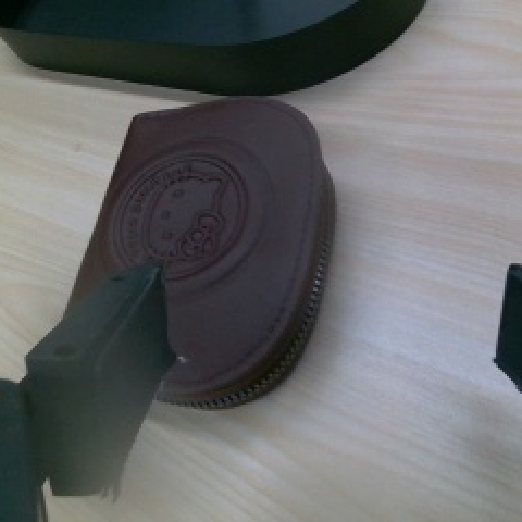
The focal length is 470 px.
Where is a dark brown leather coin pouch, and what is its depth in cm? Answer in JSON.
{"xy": [218, 209], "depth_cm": 15.6}
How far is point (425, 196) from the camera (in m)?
0.174
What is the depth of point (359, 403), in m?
0.145
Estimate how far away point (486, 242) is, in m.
0.159
